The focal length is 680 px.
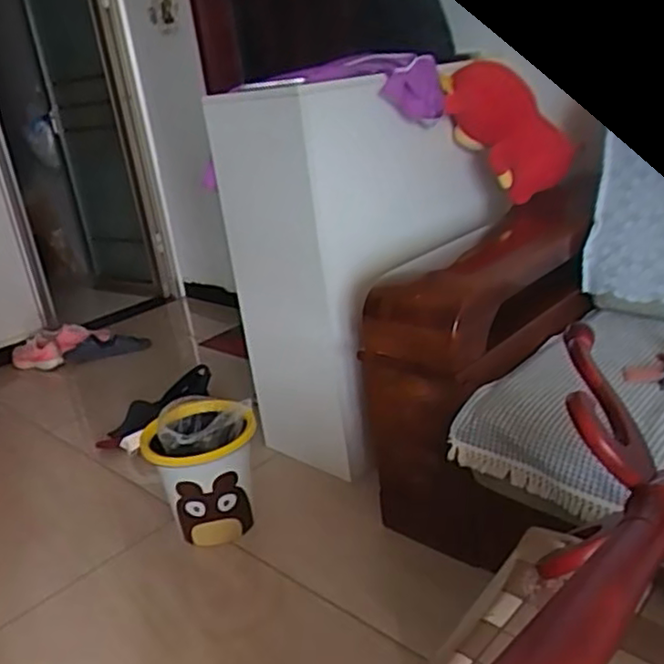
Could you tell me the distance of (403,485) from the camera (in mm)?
1379

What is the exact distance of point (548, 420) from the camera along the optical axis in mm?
1119

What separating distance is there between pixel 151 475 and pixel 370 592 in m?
0.79

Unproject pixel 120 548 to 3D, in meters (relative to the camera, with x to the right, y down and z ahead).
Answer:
(-0.508, 0.521, 1.629)

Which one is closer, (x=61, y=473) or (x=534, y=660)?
(x=534, y=660)

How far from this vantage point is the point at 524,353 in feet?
4.35

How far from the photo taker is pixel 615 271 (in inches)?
54.59

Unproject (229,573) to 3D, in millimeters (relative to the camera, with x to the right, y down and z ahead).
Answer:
(-232, 546, 1533)

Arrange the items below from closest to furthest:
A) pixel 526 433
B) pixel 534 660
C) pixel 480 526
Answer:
pixel 534 660
pixel 526 433
pixel 480 526

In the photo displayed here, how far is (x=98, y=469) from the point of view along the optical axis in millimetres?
1977

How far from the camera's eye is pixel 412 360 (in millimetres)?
1258

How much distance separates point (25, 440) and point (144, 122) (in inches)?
53.23

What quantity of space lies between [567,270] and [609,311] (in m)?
0.12

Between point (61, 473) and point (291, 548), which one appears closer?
point (291, 548)

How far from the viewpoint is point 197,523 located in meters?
1.54

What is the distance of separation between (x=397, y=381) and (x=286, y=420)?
2.223ft

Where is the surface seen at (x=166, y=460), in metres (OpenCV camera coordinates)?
(-0.357, 0.276, 1.461)

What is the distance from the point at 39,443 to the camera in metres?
2.12

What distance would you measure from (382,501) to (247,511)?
0.31 metres

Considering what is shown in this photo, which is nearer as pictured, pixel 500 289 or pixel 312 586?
pixel 500 289

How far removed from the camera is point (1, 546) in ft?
6.29

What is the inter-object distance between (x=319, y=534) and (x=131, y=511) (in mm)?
557

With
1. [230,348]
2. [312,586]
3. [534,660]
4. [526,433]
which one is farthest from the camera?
[230,348]
